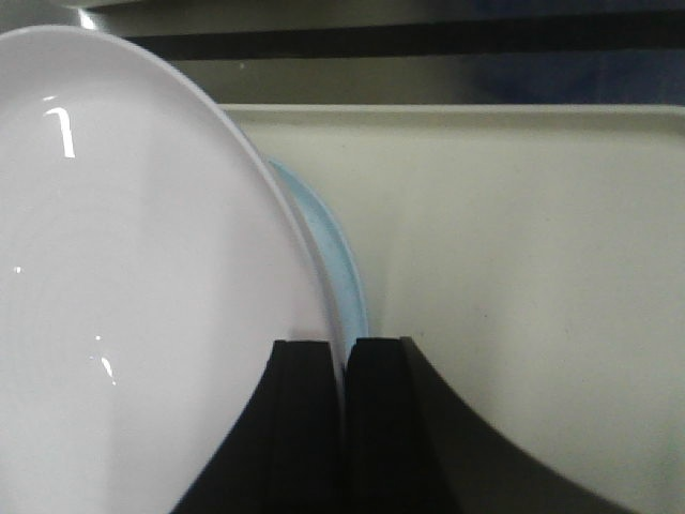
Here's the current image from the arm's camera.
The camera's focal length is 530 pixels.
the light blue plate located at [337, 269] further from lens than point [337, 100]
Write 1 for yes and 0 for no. 0
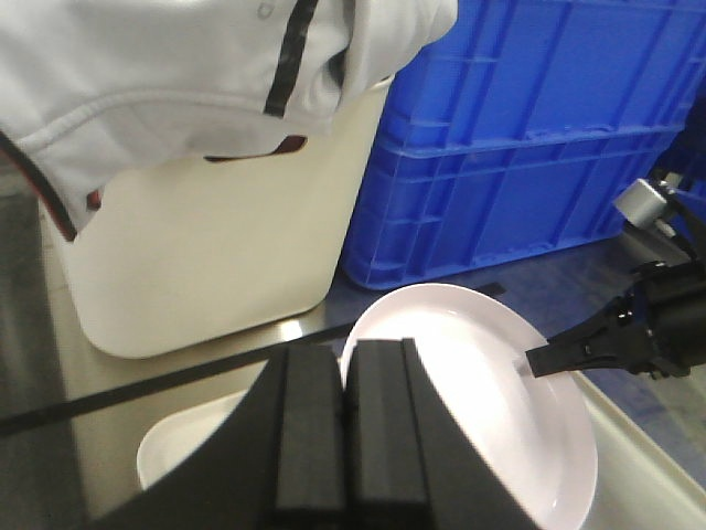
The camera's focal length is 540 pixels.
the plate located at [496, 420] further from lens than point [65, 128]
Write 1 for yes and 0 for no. 1
